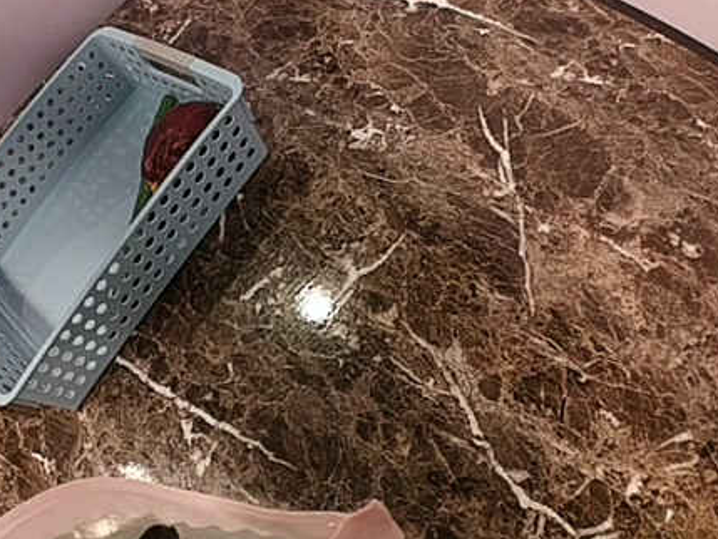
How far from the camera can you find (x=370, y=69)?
0.475m

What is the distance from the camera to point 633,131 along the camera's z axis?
0.400m

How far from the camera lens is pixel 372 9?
503mm

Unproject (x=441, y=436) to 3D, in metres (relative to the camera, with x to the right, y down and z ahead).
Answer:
(0.053, 0.105, 0.353)

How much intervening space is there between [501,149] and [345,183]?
0.400 ft

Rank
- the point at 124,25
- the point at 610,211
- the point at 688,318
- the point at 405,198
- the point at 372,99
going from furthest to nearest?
the point at 124,25
the point at 372,99
the point at 405,198
the point at 610,211
the point at 688,318

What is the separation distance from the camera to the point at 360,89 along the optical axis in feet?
1.538

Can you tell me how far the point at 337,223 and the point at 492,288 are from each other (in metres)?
0.125

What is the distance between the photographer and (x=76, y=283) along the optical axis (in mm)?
454

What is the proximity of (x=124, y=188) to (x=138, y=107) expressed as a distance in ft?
0.304

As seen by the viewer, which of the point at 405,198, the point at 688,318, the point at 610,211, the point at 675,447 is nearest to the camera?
the point at 675,447

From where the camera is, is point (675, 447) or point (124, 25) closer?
point (675, 447)

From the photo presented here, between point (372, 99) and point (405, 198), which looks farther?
point (372, 99)

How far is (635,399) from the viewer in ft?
1.094

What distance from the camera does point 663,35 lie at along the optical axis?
1.398 feet

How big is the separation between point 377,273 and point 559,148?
0.167 m

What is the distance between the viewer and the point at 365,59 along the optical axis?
1.576 ft

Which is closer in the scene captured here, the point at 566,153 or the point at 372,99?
the point at 566,153

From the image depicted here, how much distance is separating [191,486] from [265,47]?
39.2 cm

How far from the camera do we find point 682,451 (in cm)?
31.4

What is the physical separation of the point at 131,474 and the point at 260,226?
215 mm

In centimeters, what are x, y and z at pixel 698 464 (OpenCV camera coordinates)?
(21.8, 12.2, 30.8)

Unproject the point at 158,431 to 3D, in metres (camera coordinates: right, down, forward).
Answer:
(-0.146, 0.120, 0.393)
